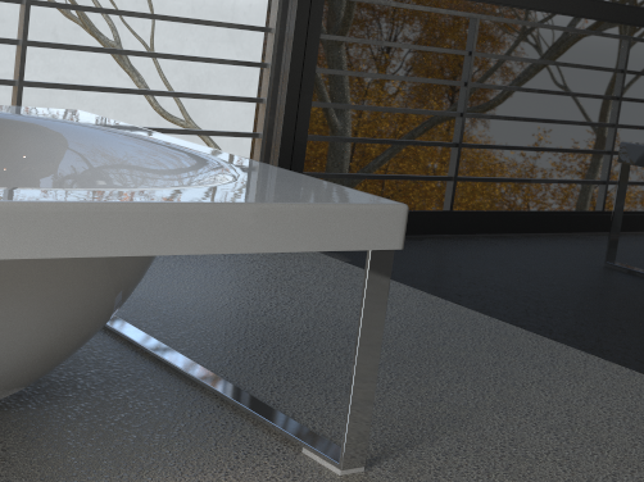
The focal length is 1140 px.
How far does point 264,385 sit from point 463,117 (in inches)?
53.4

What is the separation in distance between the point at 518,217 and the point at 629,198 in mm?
391

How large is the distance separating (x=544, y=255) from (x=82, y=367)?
4.74 ft

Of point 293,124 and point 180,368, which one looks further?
point 293,124

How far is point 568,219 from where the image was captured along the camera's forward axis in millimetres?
3254

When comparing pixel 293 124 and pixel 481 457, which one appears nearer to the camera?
pixel 481 457

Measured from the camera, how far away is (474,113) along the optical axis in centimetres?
353

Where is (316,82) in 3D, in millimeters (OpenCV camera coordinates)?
(-21, -580, 4139)

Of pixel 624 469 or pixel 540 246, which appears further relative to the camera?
pixel 540 246

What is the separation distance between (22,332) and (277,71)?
6.55 metres

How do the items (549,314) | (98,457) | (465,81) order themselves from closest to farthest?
(98,457)
(549,314)
(465,81)

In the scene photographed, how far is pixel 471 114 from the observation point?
3538mm

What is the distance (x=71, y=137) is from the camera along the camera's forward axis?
2.65 meters

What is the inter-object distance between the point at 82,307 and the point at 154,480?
1.07 feet

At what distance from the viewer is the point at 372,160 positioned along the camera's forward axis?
12.8ft

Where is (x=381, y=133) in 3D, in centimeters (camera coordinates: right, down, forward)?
(20, -36, 386)

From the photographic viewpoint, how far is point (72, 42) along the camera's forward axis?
17.5 feet

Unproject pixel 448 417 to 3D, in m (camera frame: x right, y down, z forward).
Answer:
(0.27, 0.38, 2.51)

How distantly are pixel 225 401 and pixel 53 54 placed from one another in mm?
3308

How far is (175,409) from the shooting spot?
2325 mm

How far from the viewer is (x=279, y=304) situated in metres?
3.30

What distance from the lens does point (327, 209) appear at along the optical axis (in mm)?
1939

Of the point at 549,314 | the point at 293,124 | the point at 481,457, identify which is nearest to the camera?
the point at 481,457
